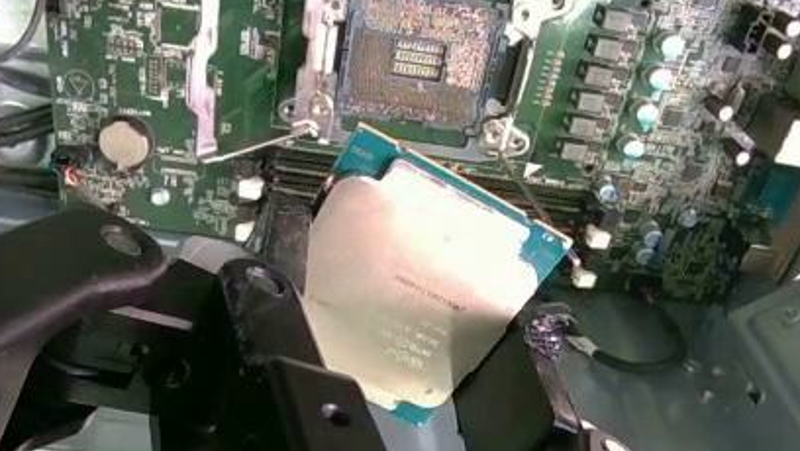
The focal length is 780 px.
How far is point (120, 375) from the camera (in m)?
0.109
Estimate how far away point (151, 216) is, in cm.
34.3
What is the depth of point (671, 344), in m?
0.330
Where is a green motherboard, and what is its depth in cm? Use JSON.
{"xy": [577, 36], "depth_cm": 29.2}
